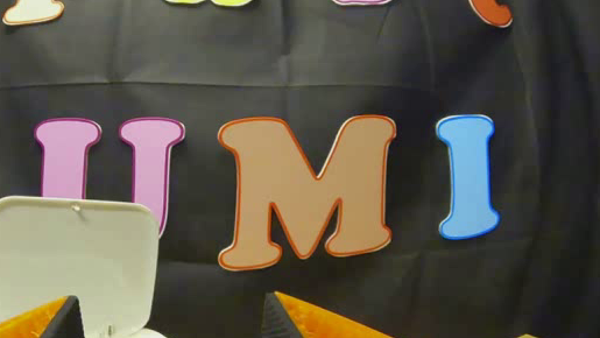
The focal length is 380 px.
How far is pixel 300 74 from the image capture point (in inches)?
26.33

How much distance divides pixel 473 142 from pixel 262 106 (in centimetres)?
43.7

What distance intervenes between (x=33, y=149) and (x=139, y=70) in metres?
0.279

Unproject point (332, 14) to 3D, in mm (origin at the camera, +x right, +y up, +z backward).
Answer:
(85, 349, -699)

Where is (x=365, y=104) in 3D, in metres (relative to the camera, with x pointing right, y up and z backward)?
(0.125, 0.130, -0.672)

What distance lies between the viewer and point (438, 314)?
69.8cm

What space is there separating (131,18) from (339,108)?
18.51 inches

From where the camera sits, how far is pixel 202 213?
2.023ft

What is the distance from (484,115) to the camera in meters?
0.696

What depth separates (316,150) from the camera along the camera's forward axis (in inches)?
25.57

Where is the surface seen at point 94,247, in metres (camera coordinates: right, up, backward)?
(-0.206, -0.101, -0.335)

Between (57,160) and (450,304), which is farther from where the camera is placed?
(450,304)

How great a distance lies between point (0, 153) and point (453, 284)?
3.226 ft

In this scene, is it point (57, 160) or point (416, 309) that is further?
point (416, 309)

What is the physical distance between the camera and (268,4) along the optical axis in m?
0.687

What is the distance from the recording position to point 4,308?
0.258 m

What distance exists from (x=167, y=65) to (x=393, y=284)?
0.650 metres

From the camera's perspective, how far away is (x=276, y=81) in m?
0.661

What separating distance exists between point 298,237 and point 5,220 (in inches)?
18.65

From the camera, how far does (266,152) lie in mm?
618

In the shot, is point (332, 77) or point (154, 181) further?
point (332, 77)
